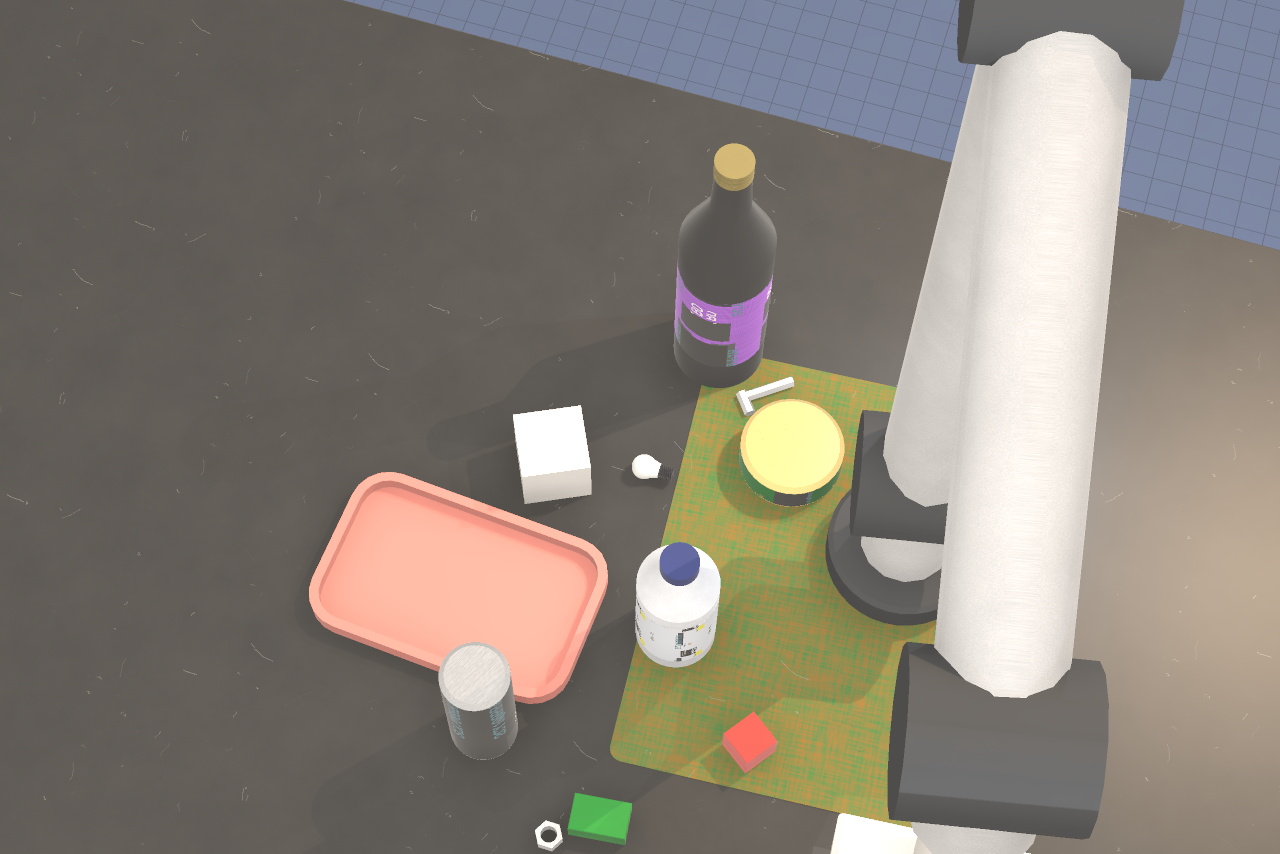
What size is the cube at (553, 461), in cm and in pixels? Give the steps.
True size ≈ 7.4 cm
Edges: (546, 410), (559, 498)
Apparent size = √((559 - 546)² + (498 - 410)²) = 89 px
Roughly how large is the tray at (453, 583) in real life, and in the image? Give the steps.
True size ≈ 22.3 cm
Edges: (331, 538), (587, 634)
Apparent size = √((587 - 331)² + (634 - 538)²) = 273 px
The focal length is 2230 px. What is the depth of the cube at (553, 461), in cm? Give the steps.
Distance = focal length · true size / apparent size = 2230 · 7.4 / 89 = 185.4 cm
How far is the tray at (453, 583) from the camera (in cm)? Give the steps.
Distance = focal length · true size / apparent size = 2230 · 22.3 / 273 = 182.2 cm
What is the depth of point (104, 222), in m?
1.940
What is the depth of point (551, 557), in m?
1.810
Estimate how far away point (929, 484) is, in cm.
159.8
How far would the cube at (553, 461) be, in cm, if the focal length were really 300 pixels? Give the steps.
Distance = focal length · true size / apparent size = 300 · 7.4 / 89 = 24.9 cm
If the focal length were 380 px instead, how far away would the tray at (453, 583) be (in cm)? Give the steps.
Distance = focal length · true size / apparent size = 380 · 22.3 / 273 = 31.0 cm
